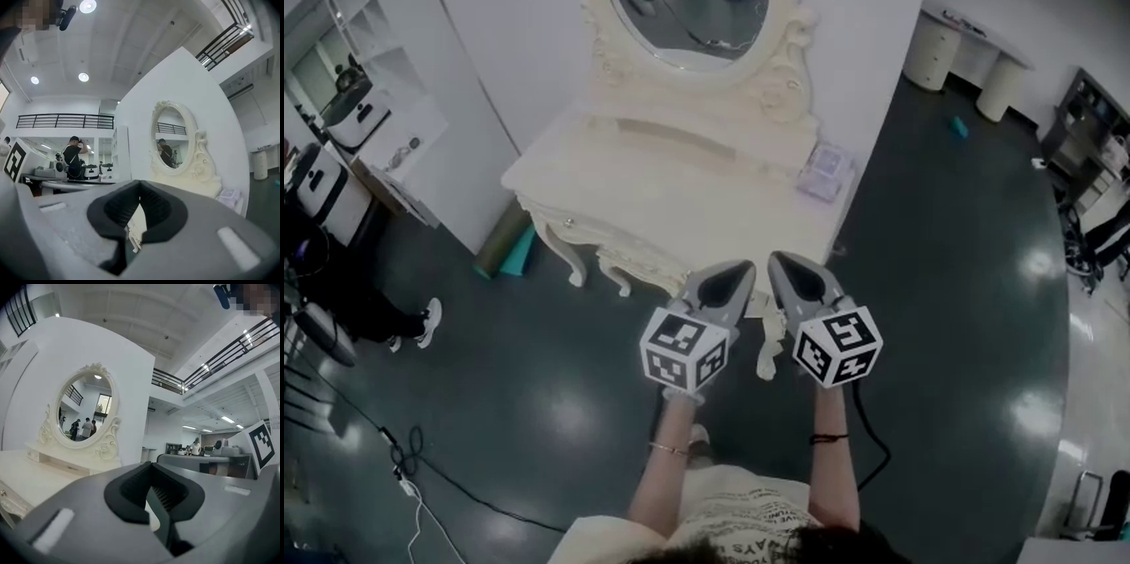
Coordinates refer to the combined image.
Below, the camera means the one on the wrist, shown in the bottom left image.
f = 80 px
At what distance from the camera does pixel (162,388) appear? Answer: 258.7 cm
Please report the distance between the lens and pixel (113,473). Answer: 7.2 cm
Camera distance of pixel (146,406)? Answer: 72.0 cm
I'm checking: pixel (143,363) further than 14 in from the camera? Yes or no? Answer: Yes
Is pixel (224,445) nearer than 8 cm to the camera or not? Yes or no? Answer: No
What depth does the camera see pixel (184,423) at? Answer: 433.1 cm
